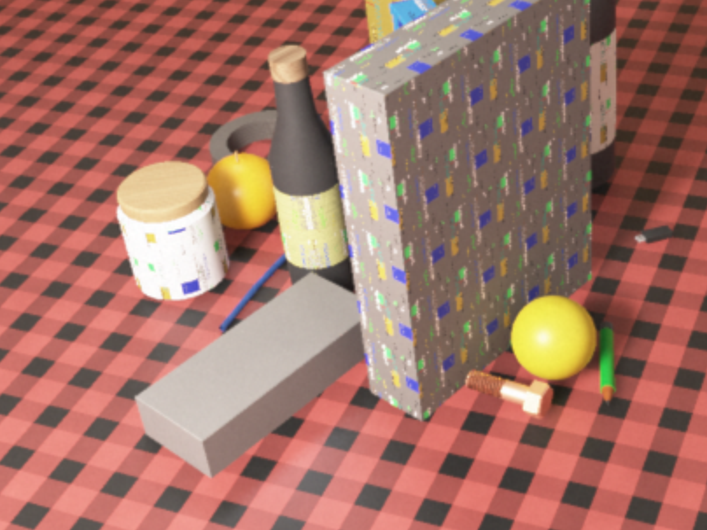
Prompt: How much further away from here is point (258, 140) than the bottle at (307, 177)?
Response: Estimated 31.2 cm.

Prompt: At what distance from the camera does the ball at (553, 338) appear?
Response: Its depth is about 98.7 cm.

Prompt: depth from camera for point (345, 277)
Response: Maybe 113.5 cm.

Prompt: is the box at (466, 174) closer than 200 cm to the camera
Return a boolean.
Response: True

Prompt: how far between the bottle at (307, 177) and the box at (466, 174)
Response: It's about 17.7 cm.

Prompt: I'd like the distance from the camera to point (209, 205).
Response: That's 113.9 cm.

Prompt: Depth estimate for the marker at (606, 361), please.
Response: It's roughly 102.3 cm from the lens.

